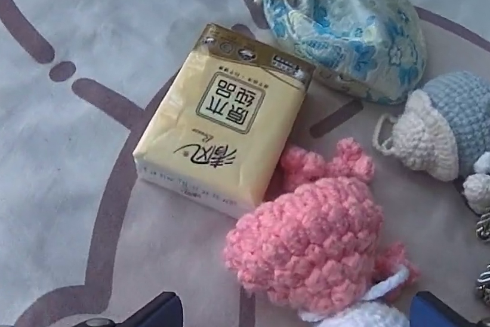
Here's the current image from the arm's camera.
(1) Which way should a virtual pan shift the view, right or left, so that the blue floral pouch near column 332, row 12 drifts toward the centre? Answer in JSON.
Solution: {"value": "right"}
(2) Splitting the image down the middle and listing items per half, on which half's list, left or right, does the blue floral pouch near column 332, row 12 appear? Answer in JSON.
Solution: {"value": "right"}
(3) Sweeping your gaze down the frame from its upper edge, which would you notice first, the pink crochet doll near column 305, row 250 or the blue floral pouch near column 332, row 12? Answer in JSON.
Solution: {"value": "the blue floral pouch"}
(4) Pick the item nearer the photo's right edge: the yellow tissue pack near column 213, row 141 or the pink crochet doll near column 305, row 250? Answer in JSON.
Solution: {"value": "the pink crochet doll"}
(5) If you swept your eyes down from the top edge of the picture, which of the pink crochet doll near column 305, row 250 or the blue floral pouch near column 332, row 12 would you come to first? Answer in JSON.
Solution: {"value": "the blue floral pouch"}
